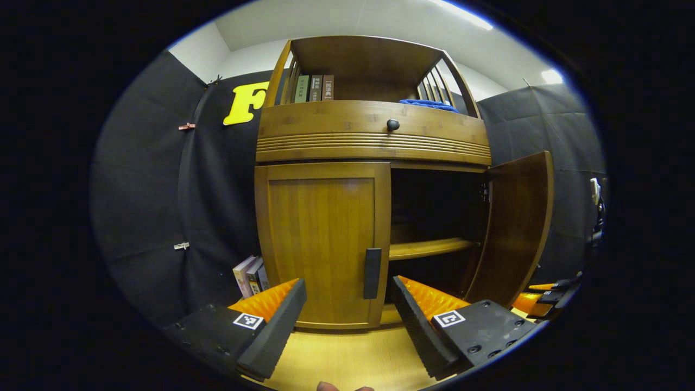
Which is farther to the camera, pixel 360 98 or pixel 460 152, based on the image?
pixel 360 98

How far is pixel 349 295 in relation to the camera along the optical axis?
36.3 centimetres

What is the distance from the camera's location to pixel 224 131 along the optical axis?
69.2cm

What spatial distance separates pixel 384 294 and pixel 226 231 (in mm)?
822

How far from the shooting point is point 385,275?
358 millimetres

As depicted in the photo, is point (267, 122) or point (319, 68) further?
point (319, 68)

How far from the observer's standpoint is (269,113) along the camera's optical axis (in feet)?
1.045

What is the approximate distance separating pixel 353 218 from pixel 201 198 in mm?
864

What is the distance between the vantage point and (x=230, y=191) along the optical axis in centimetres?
73.4

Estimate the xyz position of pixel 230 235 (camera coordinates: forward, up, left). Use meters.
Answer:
(0.752, -0.218, 0.608)

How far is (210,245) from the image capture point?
0.717 m

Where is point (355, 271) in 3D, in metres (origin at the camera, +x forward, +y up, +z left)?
(0.355, -0.182, -0.022)

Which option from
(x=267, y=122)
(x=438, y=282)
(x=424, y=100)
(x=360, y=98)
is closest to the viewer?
(x=267, y=122)

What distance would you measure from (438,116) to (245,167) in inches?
32.30

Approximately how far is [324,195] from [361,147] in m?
0.131

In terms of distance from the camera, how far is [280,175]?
0.325 metres

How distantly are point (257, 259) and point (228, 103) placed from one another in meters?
0.951

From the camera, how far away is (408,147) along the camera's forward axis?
331 mm

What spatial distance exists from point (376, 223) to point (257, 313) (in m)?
0.293

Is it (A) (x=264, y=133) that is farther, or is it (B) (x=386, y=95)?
(B) (x=386, y=95)

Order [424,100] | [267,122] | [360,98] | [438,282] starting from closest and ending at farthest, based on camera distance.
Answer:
[267,122] → [424,100] → [438,282] → [360,98]

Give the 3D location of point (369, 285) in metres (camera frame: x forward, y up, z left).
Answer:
(0.323, -0.207, -0.050)

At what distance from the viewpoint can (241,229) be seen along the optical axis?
0.761 m
